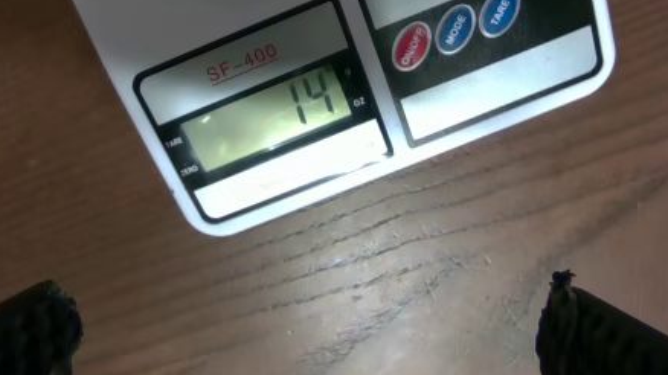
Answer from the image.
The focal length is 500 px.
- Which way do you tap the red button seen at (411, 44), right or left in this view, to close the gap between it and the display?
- Left.
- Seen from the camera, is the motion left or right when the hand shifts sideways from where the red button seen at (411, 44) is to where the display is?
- Left.
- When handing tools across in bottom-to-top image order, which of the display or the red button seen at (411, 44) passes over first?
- The display.
